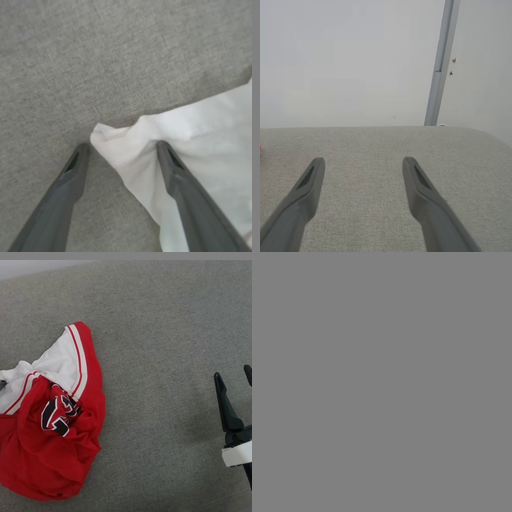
Prompt: Which is nearer to us in this shot, the surface at (339, 143) or the metal post at (440, 69)?
Response: the surface at (339, 143)

Prompt: Which is nearer to us in this shot, the surface at (308, 70) or the surface at (305, 161)?
Response: the surface at (305, 161)

Prompt: Which is nearer to us in this shot, the surface at (310, 65) or the surface at (348, 132)?
Response: the surface at (348, 132)

Prompt: Which is nearer to us in this shot, the surface at (391, 41) or the surface at (487, 73)?
Response: the surface at (391, 41)

Prompt: Let me check the distance from the surface at (348, 132) to the metal post at (440, 69).
Response: approx. 381 mm

